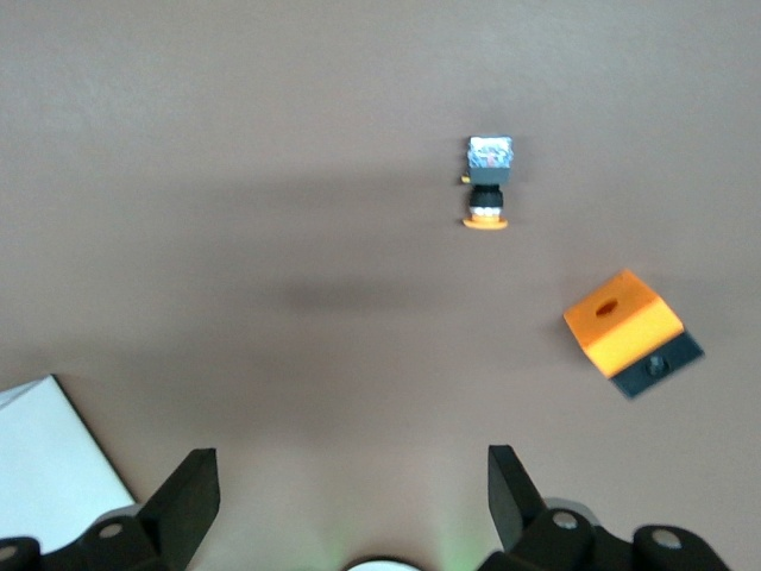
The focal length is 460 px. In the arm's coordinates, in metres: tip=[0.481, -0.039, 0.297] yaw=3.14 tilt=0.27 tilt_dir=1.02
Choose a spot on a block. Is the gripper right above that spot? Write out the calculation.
Block: pixel (622, 321)
Spot straight below the gripper: (412, 244)
Gap right in the image ~ 0.175 m
Gap up in the image ~ -0.042 m
Image right, in the arm's axes = (cos(yaw), sin(yaw)) = (cos(3.14), sin(3.14)) = (-1.000, 0.002)
Image up, in the arm's axes = (-sin(yaw), cos(yaw)) = (-0.002, -1.000)
Move = gap right * image right + gap up * image up = 0.175 * (-1.000, 0.002) + (-0.042) * (-0.002, -1.000) = (-0.175, 0.042) m
Goal = tip + move = (0.481, -0.039) + (-0.175, 0.042) = (0.306, 0.003) m
Length of the move = sqrt((-0.175)**2 + 0.042**2) = 0.180 m
Lined up (within 0.02 m)? 0.180 >= 0.02, so no
